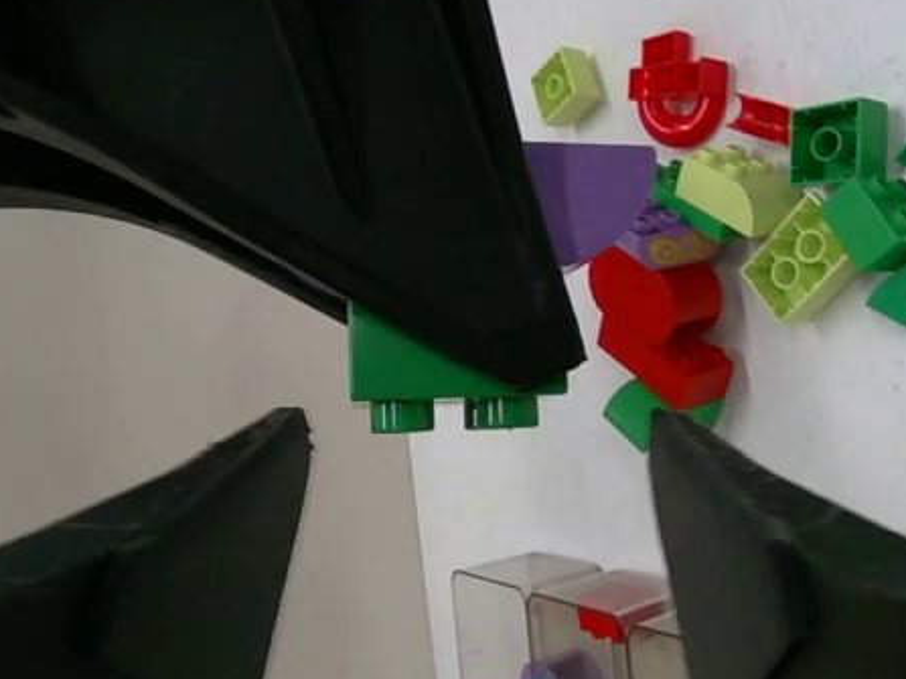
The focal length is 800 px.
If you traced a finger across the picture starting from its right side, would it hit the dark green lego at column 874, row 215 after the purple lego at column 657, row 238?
no

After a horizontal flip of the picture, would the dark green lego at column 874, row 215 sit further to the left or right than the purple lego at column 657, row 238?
left

